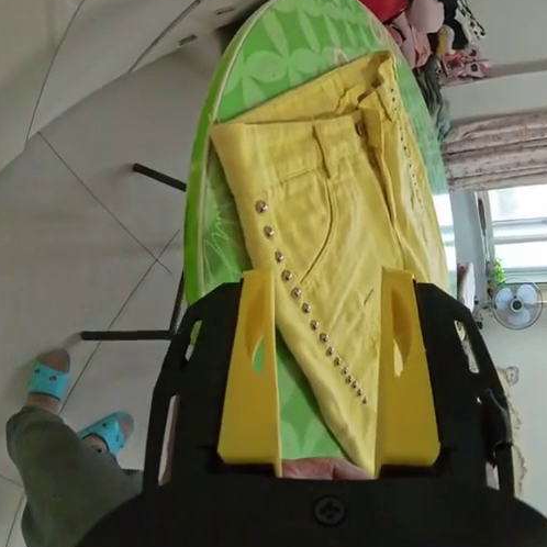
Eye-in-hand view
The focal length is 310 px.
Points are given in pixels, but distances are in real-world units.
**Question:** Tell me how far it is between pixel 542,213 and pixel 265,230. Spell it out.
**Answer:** three thousand four hundred seventy-one millimetres

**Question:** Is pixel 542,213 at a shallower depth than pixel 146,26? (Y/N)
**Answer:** N

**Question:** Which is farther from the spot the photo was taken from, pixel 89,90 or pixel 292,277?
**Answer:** pixel 89,90

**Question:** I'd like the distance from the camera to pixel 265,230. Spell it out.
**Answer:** two hundred eleven millimetres

